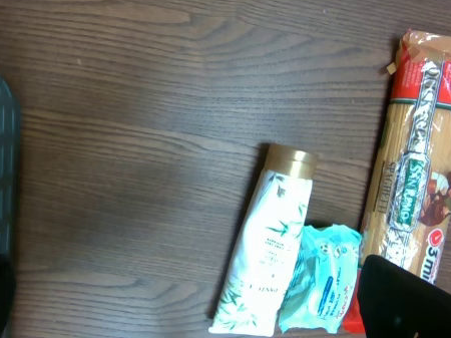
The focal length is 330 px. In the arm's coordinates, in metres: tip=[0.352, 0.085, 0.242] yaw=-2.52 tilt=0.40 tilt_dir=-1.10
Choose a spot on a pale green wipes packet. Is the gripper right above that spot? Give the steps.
Pale green wipes packet: pixel (317, 301)
Where the gripper would land: (165, 176)
Error right in the image ≈ 0.155 m
Error up in the image ≈ -0.125 m
Image right, in the arm's axes = (cos(yaw), sin(yaw)) = (cos(-2.52), sin(-2.52)) = (-0.813, -0.582)
Image up, in the arm's axes = (-sin(yaw), cos(yaw)) = (0.582, -0.813)
Move = error right * image right + error up * image up = 0.155 * (-0.813, -0.582) + (-0.125) * (0.582, -0.813) = (-0.199, 0.011) m
Goal = tip + move = (0.352, 0.085) + (-0.199, 0.011) = (0.153, 0.096) m
Distance to move = sqrt((-0.199)^2 + 0.011^2) = 0.199 m
Lined up (within 0.02 m)? 0.199 >= 0.02, so no
